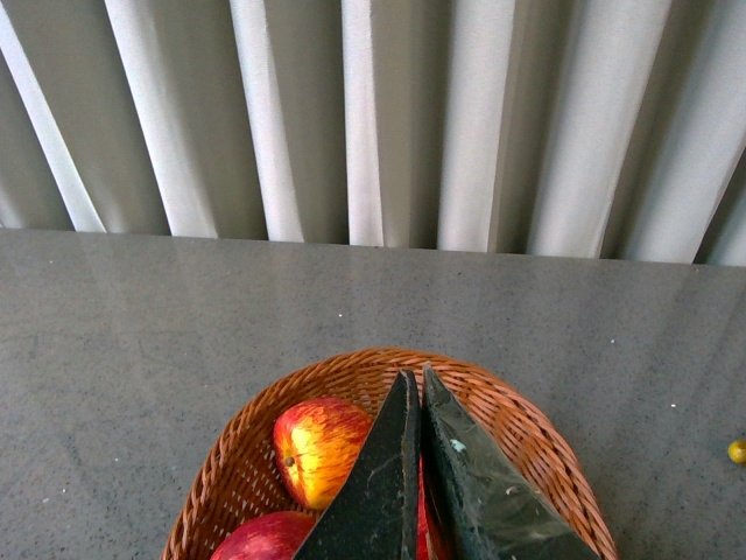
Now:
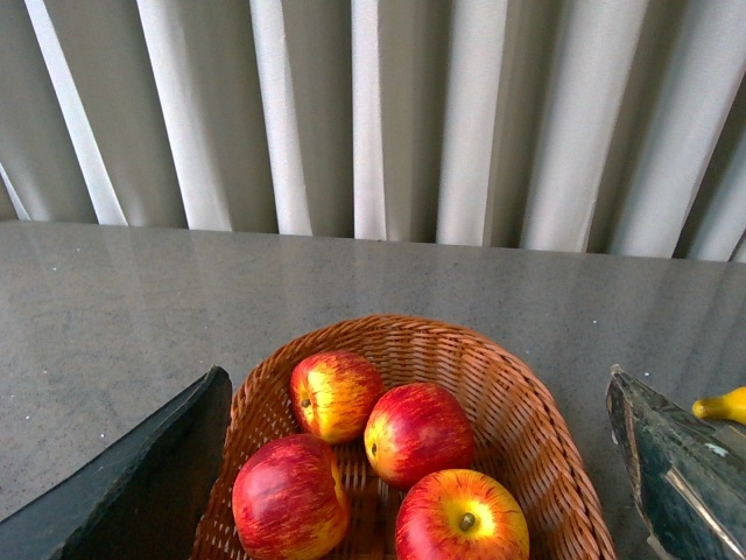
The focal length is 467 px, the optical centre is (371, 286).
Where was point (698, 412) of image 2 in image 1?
[736, 457]
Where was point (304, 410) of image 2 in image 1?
[289, 469]
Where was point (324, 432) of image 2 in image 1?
[310, 499]
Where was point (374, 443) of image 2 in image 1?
hidden
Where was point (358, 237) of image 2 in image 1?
[353, 243]
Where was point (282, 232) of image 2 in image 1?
[271, 239]
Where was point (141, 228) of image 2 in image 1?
[120, 235]
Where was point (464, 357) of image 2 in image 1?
[471, 398]
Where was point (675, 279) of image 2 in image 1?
[698, 288]
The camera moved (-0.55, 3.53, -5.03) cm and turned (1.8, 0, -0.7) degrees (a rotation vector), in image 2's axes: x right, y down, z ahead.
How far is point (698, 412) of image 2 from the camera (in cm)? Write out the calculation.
Same point in image 1: (736, 457)
Lens distortion: small
Without the rotation = (736, 457) rotated by (-1.8, 0, 0.7) degrees = (738, 478)
Shift in y = 478 - 412 = 66 px
Pixels from centre = 478 - 286 = 192 px
Depth = (focal length * move down - pixels from centre * move ahead) / shift = (467 * 3.53 - 192 * (-5.03)) / 66 = (1648.51 - (-965.76)) / 66 = 2614.27 / 66 = 39.6 cm
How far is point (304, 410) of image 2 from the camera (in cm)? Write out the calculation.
Same point in image 1: (289, 469)
Lens distortion: small
Without the rotation = (289, 469) rotated by (-1.8, 0, 0.7) degrees = (286, 485)
Shift in y = 485 - 410 = 75 px
Pixels from centre = 485 - 286 = 199 px
Depth = (focal length * move down - pixels from centre * move ahead) / shift = (467 * 3.53 - 199 * (-5.03)) / 75 = (1648.51 - (-1000.97)) / 75 = 2649.48 / 75 = 35.3 cm
